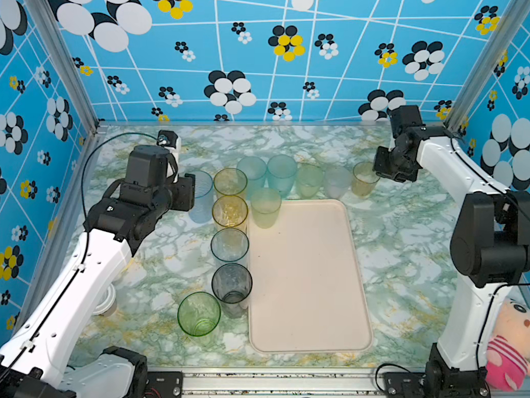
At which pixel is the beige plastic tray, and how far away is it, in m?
(292, 291), 0.879 m
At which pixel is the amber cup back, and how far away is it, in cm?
(236, 182), 97.4 cm
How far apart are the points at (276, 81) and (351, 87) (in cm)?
23.7
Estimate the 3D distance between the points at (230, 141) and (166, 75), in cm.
27.8
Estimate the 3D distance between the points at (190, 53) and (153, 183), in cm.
59.3
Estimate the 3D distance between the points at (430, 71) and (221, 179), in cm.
70.7
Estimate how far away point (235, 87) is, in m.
1.167
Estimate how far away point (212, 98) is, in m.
1.199
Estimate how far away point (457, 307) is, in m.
0.617
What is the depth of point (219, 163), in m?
1.132
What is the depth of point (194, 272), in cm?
91.9
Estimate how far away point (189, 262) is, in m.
0.935
